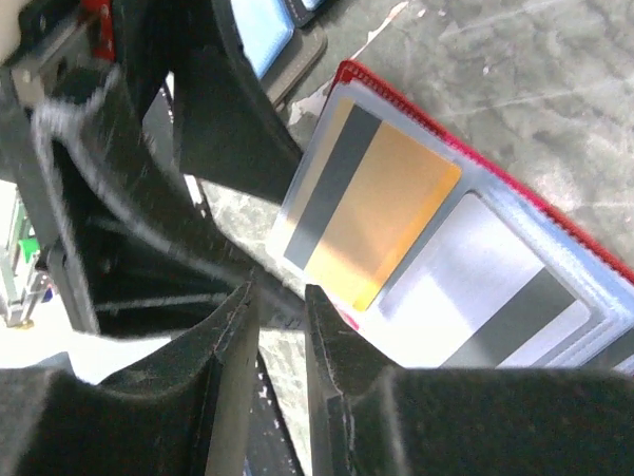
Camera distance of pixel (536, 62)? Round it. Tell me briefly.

About 6 inches.

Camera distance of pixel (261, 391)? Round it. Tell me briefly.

About 12 inches.

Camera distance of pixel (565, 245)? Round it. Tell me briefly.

About 6 inches.

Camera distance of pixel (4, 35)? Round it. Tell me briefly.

About 4 inches.

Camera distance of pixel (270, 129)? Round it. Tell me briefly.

About 7 inches.

